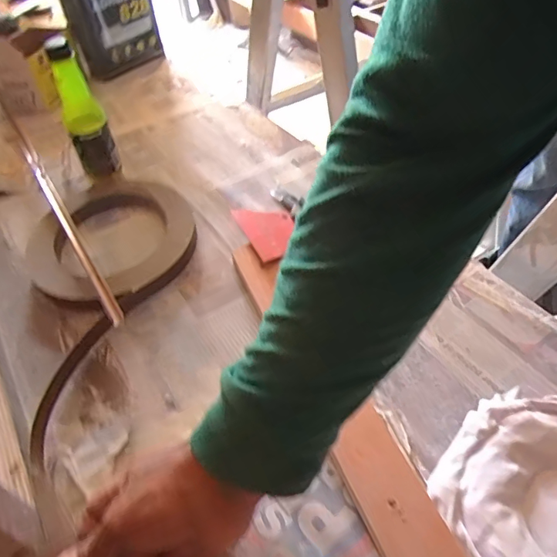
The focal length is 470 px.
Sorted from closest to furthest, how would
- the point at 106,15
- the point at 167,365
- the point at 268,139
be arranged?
the point at 167,365
the point at 268,139
the point at 106,15

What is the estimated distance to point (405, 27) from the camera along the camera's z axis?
21.7 cm

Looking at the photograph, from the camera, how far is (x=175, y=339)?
19.85 inches

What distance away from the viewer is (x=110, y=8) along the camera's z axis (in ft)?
2.894

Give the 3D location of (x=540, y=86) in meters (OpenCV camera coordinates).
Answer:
(0.115, -0.084, 0.208)

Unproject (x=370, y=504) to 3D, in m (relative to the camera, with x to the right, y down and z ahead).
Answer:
(0.070, 0.173, 0.362)

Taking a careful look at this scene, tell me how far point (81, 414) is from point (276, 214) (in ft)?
1.094

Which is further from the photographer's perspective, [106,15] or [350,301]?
[106,15]

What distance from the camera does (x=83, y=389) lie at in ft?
1.545

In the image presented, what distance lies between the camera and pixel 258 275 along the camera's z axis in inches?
21.25

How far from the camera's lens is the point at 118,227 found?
0.645 metres

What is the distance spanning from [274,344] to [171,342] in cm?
24.8

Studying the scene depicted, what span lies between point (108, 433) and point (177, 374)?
82mm

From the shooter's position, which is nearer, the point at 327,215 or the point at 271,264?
the point at 327,215

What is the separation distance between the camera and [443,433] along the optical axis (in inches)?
16.37

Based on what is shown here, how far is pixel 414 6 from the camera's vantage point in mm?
209

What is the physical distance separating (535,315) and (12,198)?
0.702 meters

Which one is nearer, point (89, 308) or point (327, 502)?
point (327, 502)

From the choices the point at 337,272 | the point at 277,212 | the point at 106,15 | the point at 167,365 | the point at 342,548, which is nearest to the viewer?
the point at 337,272

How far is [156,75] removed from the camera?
945 millimetres

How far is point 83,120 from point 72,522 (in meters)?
0.522

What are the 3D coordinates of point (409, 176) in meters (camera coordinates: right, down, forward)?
(0.064, -0.050, 0.233)

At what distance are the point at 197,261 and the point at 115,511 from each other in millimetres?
321
